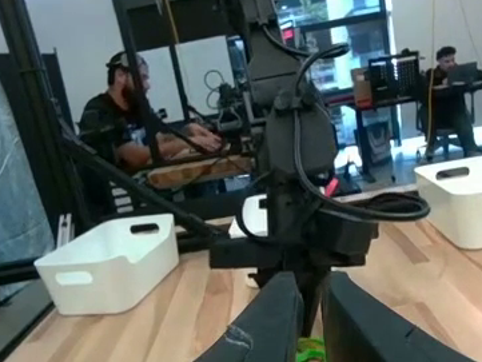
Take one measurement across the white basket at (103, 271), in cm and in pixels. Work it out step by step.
Physical span ≈ 19.7 cm
Opposite edges: (53, 298), (175, 235)
Apparent span = √((175 - 53)² + (298 - 235)²) = 137 px
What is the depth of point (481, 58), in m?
3.87
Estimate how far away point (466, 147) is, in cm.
355.9
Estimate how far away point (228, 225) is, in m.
0.84
